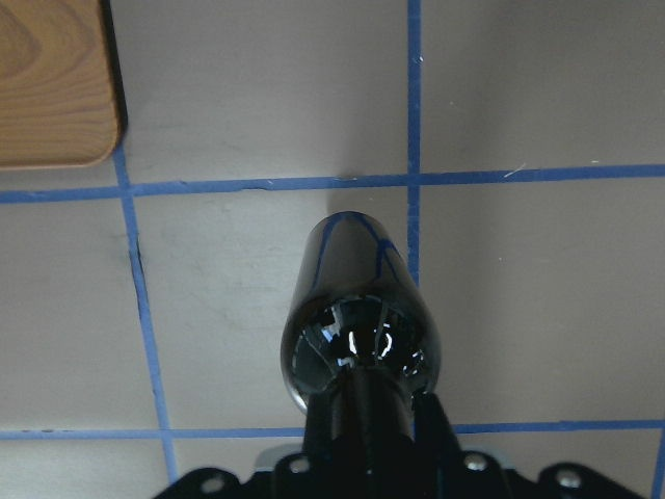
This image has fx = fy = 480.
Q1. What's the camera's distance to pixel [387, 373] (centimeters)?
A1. It's about 17 cm away.

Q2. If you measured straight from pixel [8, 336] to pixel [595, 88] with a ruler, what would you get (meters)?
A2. They're about 0.55 m apart.

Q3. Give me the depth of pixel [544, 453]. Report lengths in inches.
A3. Around 18 in.

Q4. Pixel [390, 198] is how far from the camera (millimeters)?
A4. Maybe 398 mm.

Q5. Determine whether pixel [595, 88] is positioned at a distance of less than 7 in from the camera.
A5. nope

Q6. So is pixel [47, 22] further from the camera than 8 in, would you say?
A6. yep

